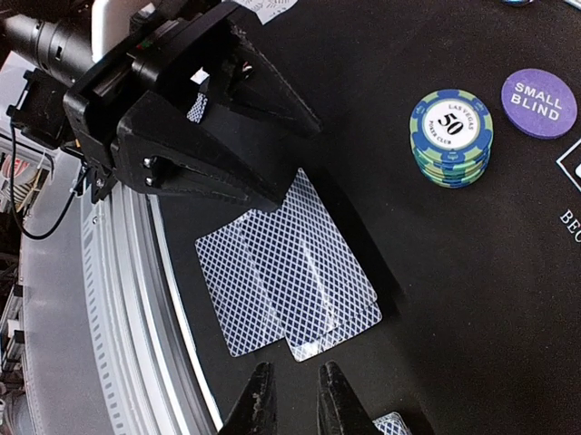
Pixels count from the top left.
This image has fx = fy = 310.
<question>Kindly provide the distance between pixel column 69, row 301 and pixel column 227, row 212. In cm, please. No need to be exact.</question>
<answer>31 centimetres.</answer>
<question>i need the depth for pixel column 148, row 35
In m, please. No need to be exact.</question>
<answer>0.11 metres.</answer>
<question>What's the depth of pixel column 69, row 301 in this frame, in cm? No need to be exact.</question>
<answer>33 centimetres.</answer>
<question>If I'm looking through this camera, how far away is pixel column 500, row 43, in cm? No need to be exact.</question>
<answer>14 centimetres.</answer>
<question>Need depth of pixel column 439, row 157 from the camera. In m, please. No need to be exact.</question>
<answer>0.12 metres.</answer>
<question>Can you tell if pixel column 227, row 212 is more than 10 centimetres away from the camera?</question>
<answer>Yes.</answer>
